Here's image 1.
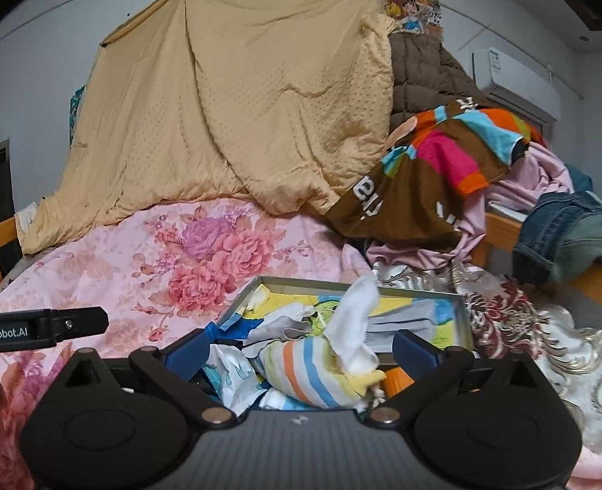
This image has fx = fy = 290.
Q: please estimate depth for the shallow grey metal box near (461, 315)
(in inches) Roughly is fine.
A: 14
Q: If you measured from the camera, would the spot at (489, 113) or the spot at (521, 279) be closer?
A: spot at (521, 279)
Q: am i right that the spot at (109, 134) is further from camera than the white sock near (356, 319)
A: Yes.
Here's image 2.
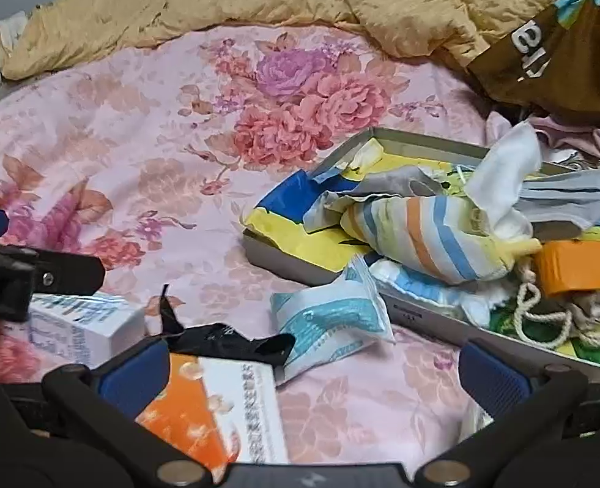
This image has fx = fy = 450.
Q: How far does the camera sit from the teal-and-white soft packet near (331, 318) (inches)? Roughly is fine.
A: 11
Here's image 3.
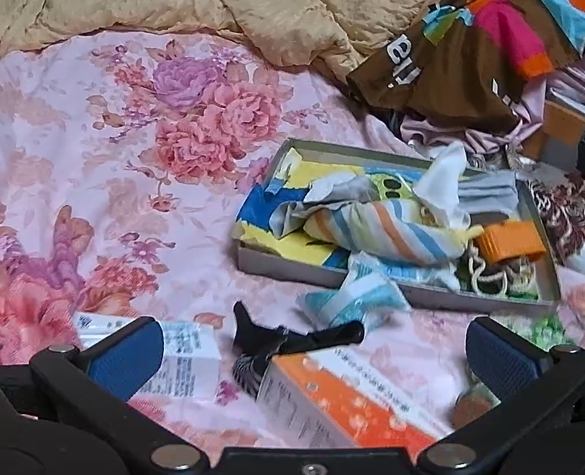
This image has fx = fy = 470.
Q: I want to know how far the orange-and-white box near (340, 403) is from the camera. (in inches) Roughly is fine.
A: 11
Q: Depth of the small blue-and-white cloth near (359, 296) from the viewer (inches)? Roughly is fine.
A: 15
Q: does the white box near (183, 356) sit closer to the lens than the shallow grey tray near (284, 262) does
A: Yes.
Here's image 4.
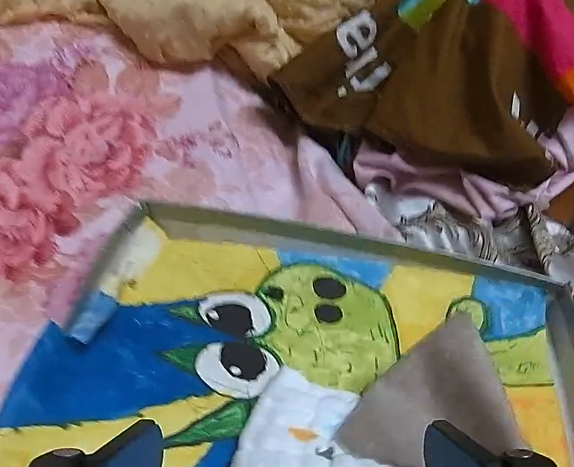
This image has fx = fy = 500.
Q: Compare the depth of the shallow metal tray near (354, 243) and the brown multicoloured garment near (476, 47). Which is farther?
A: brown multicoloured garment
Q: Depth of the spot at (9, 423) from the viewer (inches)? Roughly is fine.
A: 8
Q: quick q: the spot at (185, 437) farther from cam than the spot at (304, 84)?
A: No.
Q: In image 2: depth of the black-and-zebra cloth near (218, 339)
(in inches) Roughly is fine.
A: 11
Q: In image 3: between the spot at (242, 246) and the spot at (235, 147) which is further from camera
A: spot at (235, 147)
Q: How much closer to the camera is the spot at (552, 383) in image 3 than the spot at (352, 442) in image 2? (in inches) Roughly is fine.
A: 7
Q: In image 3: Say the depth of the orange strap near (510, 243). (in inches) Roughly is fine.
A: 18
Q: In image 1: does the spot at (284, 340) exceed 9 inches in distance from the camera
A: Yes.
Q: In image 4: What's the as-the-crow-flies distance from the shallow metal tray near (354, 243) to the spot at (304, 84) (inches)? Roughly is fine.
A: 9
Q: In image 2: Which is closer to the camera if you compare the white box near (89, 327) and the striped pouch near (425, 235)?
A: white box
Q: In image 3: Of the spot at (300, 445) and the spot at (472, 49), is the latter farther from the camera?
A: Yes.
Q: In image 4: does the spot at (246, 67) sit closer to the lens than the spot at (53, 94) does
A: No.
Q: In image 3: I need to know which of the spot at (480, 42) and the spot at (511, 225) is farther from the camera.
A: spot at (480, 42)
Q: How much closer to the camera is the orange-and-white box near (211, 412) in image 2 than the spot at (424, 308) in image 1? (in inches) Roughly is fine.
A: 3
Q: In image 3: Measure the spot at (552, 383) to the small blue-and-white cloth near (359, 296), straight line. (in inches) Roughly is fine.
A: 12
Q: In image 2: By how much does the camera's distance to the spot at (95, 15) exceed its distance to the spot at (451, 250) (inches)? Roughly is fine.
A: 20
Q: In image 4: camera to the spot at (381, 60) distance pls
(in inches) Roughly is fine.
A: 22
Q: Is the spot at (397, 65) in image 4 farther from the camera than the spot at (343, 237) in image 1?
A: No.
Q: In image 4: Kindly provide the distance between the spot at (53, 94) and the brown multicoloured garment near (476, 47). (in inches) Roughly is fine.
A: 17
